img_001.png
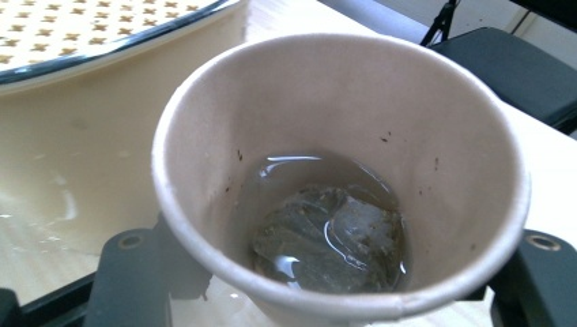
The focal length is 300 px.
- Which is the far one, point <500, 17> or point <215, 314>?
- Point <500, 17> is further away.
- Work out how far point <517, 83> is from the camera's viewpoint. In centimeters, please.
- Roughly 78.7 cm from the viewpoint.
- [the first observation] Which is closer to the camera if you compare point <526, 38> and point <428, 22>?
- Point <526, 38>, by the look of it.
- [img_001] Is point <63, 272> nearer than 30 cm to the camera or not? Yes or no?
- yes
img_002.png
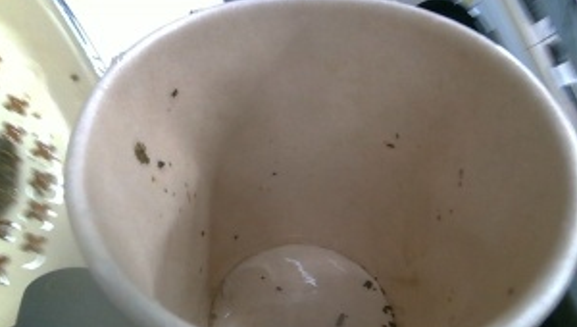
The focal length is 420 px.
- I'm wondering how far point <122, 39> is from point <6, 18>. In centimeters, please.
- 17.7 cm or so.
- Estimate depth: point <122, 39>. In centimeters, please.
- About 31.5 cm from the camera.
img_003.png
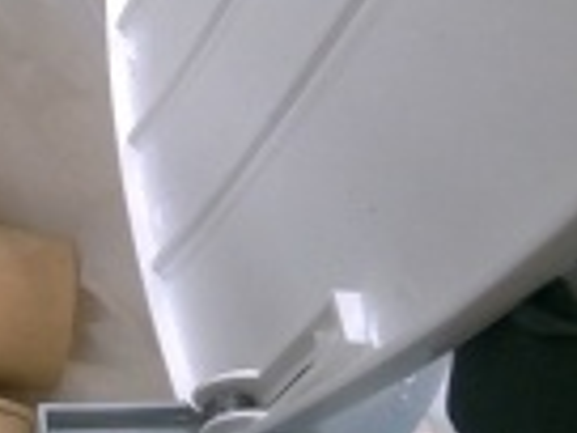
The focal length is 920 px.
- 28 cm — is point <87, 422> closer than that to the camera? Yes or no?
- yes
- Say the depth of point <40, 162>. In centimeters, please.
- Its depth is about 28.0 cm.
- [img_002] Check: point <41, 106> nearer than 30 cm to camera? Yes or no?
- yes
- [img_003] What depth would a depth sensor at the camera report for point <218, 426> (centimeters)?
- 10.9 cm.
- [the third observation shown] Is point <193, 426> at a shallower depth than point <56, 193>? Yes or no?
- yes
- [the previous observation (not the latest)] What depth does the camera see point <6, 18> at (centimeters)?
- 14.5 cm from the camera.
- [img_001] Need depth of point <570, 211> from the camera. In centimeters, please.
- Somewhere near 23.3 cm.
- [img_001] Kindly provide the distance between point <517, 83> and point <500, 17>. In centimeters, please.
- approx 49.6 cm
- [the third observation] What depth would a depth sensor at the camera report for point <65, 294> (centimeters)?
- The depth is 28.0 cm.
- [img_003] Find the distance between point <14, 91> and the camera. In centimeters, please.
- Its depth is about 25.8 cm.
